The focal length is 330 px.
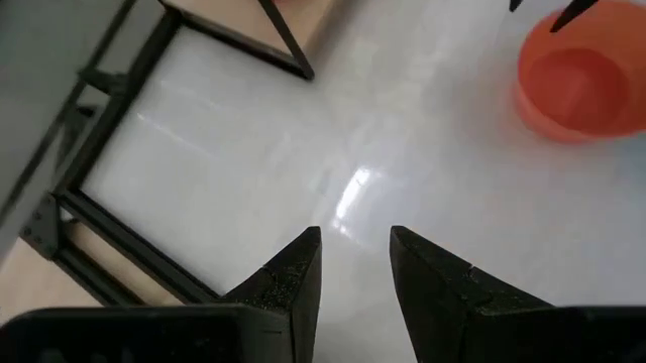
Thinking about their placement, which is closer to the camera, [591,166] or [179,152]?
[591,166]

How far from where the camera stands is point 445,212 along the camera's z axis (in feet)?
1.005

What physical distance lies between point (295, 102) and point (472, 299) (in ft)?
1.075

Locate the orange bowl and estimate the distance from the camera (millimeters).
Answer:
(579, 86), 296 millimeters

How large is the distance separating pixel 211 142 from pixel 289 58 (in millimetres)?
131

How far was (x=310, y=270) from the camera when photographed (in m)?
0.077

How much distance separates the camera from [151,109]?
403 mm

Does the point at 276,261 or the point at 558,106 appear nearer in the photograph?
the point at 276,261

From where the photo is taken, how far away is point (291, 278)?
0.227 feet

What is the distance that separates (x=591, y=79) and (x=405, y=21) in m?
0.185

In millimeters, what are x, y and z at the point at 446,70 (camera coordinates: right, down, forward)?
(123, -117, 332)

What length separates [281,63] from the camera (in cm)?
37.2

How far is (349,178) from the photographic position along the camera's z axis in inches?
13.07

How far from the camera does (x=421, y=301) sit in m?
0.080

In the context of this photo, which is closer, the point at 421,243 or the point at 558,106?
the point at 421,243

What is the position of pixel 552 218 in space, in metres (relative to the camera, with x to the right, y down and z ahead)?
(0.200, 0.030, 0.286)

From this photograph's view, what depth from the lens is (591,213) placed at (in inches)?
11.03

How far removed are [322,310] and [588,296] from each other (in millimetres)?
229
